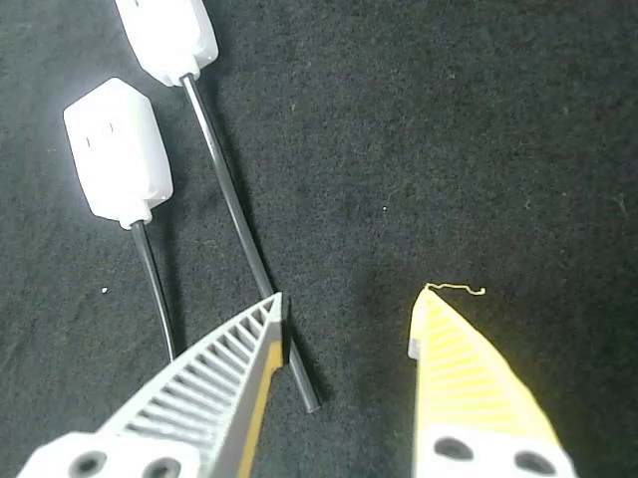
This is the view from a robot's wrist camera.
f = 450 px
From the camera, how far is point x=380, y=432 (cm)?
13.9
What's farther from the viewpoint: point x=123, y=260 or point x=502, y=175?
point x=123, y=260
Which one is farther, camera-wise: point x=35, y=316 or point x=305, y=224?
point x=35, y=316
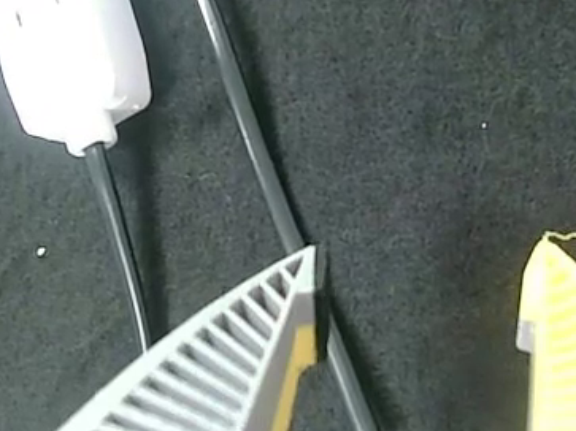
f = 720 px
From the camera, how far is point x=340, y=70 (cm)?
16.5
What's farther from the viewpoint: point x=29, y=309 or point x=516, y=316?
point x=29, y=309
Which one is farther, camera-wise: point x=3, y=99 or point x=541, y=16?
point x=3, y=99
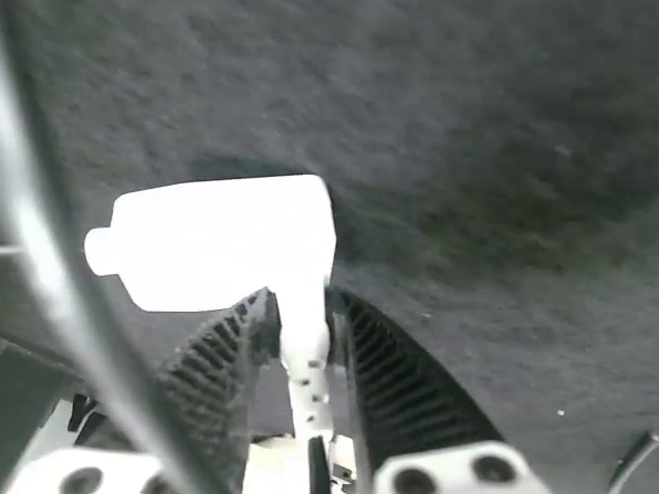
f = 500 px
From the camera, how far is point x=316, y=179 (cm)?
11.3
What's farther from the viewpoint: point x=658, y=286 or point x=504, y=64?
point x=658, y=286
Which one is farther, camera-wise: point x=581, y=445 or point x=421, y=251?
point x=581, y=445
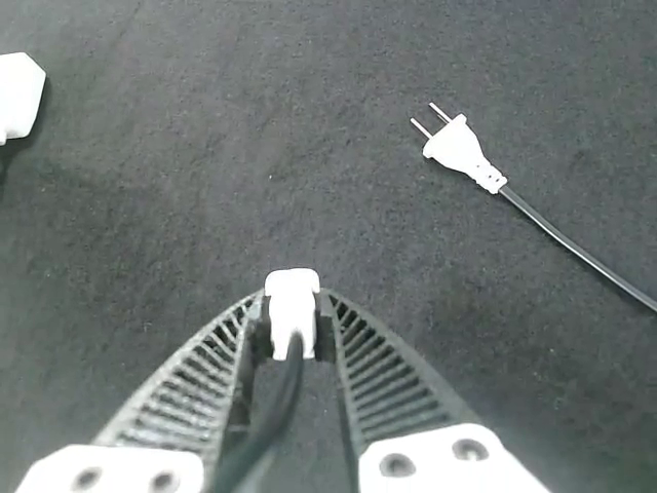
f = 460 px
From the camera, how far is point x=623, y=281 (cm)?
18.8
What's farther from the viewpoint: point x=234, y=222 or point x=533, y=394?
point x=234, y=222
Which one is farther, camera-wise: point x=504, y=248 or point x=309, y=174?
point x=309, y=174
